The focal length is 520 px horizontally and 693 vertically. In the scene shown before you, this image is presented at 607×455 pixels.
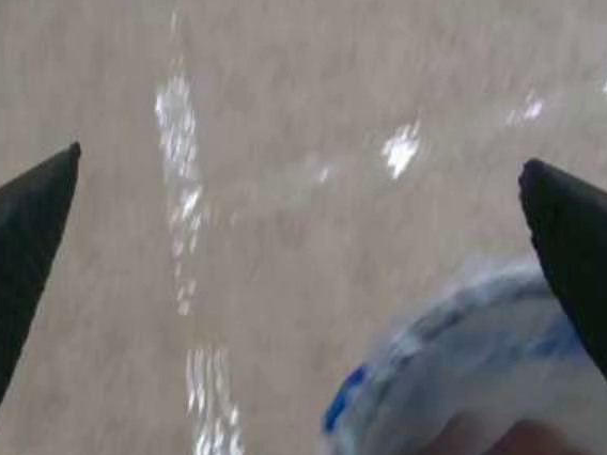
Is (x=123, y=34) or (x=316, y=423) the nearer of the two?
(x=316, y=423)

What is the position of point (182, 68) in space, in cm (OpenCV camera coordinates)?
(-15.1, -14.8, 63.1)

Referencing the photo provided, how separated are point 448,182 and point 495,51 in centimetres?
16.1

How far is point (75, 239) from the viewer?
1.786ft

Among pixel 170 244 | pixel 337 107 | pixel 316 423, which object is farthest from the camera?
pixel 337 107

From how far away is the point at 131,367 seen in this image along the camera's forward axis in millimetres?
499

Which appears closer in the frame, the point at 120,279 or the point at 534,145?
the point at 120,279

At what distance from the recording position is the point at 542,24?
66.2cm

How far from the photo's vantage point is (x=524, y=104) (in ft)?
2.015

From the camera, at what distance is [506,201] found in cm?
56.8

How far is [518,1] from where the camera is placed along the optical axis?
67.6 cm

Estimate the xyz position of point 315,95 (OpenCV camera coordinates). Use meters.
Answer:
(0.014, -0.119, 0.619)

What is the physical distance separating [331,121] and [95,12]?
1.119 feet

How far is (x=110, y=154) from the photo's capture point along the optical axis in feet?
1.910

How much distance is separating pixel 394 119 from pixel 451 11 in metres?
0.155

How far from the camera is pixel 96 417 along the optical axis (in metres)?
0.479

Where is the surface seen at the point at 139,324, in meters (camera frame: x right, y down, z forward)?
(-0.163, 0.071, 0.515)

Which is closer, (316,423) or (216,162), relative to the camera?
(316,423)

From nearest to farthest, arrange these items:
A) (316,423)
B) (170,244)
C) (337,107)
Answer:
1. (316,423)
2. (170,244)
3. (337,107)

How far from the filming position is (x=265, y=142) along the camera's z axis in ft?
1.945

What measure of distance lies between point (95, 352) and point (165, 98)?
23.9 centimetres

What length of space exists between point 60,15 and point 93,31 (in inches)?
2.21

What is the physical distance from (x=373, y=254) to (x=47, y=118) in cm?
40.1
